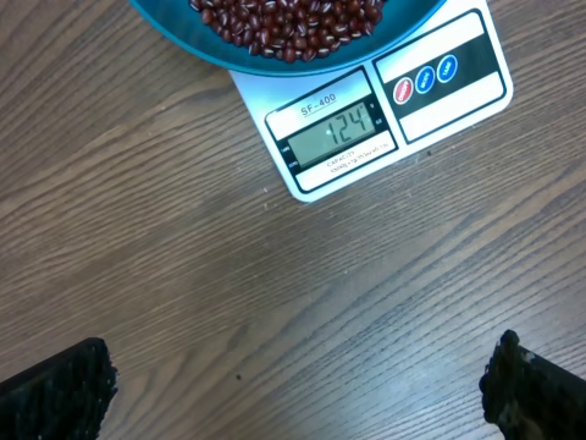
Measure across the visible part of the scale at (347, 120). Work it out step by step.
Real size ≈ 15.4 cm
Edges: (264, 139), (504, 59)
Size in pixels = √((504 − 264)² + (139 − 59)²) = 253 px
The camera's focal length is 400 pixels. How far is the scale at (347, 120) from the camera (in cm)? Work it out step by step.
Depth = focal length × real size ÷ size in pixels = 400 × 15.4 ÷ 253 = 24.3 cm
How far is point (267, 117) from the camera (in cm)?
24.7
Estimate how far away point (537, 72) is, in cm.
25.5
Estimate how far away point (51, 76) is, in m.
0.267
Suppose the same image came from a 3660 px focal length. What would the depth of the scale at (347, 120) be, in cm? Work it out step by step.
Depth = focal length × real size ÷ size in pixels = 3660 × 15.4 ÷ 253 = 222.8 cm
